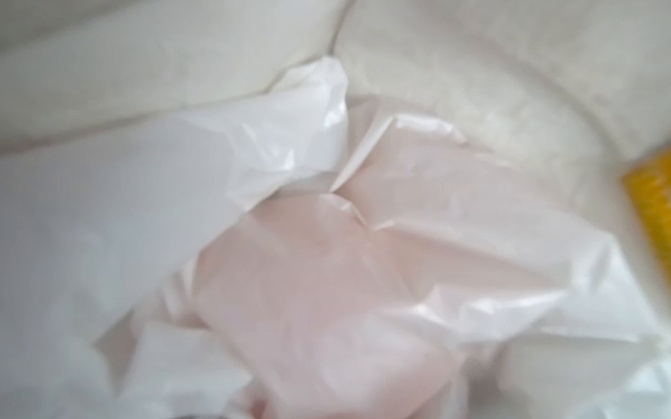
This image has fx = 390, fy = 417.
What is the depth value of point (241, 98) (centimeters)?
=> 7.6cm
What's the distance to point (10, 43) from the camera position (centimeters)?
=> 5.9cm
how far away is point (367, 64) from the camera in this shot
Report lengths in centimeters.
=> 8.3cm
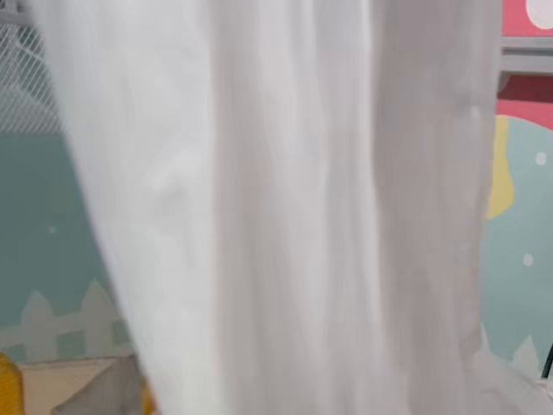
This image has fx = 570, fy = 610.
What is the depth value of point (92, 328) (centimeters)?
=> 76.9cm
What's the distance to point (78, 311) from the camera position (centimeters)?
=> 75.6cm
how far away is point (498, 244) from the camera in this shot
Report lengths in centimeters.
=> 56.4cm
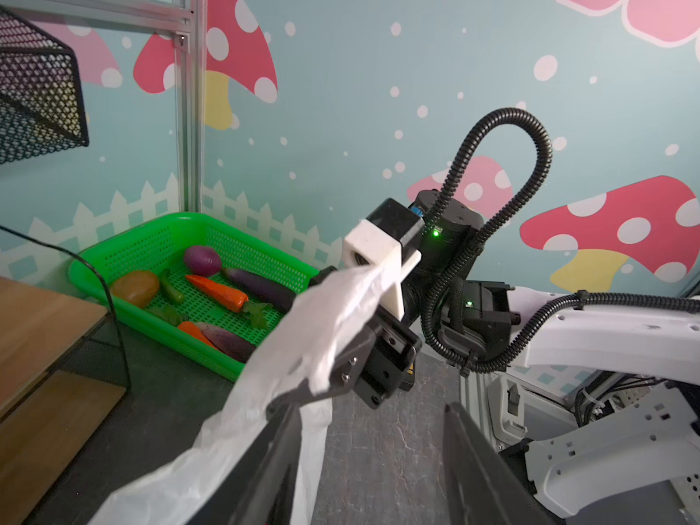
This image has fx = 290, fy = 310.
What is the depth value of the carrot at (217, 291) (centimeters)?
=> 60.5cm
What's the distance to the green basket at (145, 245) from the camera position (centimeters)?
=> 59.3cm
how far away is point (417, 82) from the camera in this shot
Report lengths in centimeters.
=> 46.9cm
